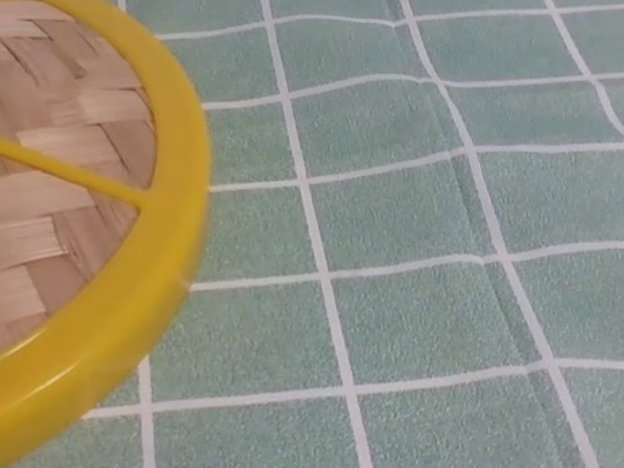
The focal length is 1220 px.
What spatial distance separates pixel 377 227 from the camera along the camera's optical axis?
29.8 cm

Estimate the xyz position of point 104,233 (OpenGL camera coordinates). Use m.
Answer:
(-0.046, 0.000, -0.269)

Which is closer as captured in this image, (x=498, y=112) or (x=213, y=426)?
(x=213, y=426)

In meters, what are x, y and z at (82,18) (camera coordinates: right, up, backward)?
(-0.064, 0.060, -0.337)

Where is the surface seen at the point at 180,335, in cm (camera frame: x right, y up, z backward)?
(-2.9, -2.3, -26.9)

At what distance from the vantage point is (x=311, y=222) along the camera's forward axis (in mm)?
299

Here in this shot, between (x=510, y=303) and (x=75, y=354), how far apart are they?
0.323 ft

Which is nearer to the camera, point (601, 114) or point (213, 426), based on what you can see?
point (213, 426)

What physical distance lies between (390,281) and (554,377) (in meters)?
0.044

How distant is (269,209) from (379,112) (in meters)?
0.050

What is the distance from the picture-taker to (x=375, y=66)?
350mm

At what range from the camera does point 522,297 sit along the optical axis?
280 millimetres

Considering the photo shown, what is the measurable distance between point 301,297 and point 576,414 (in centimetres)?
6.5

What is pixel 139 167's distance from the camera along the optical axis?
0.944ft

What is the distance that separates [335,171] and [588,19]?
103 millimetres

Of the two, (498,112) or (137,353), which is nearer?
(137,353)

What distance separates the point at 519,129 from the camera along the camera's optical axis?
12.90 inches

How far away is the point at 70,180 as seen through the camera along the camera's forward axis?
11.04 inches

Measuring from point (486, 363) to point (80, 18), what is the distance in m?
0.153

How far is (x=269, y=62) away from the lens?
0.353m

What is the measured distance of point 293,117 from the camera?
1.091 feet
